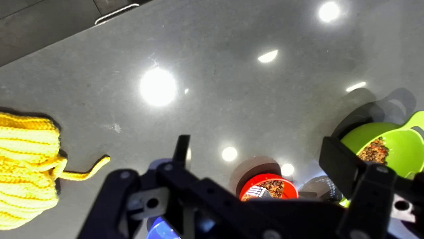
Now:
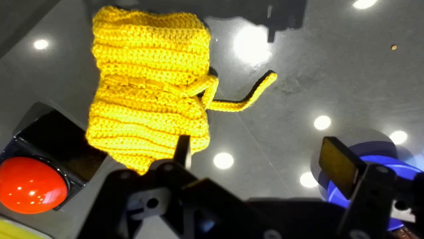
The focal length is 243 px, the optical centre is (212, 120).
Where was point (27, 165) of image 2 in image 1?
out of view
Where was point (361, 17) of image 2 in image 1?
[160, 130]
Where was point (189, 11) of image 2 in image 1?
[43, 118]
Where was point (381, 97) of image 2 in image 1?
hidden
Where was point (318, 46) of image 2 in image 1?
[136, 143]
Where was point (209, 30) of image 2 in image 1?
[58, 130]
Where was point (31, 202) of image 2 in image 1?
out of view
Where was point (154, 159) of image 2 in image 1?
[9, 214]
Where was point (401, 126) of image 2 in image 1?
hidden
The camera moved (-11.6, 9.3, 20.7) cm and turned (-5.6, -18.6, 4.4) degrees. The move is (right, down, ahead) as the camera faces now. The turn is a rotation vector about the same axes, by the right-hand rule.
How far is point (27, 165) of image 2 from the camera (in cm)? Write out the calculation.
Match in image 1: out of view, so can't triangulate
Depth by eye ≈ 30.6 cm
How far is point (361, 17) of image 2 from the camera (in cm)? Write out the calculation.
Match in image 1: (160, 130)
Lens distortion: small
With the camera's turn undone = (160, 130) rotated by (5.6, 18.6, -4.4) degrees = (240, 107)
Parallax in x = 240 − 361 = -121 px
Pixels from centre = 240 − 212 = 28 px
Depth = (focal length × move right − pixels from centre × move ahead) ÷ parallax = (243 × (-11.6) − 28 × 20.7) ÷ (-121) = (-2818.8 − 579.6) ÷ (-121) = -3398.4 ÷ (-121) = 28.1 cm
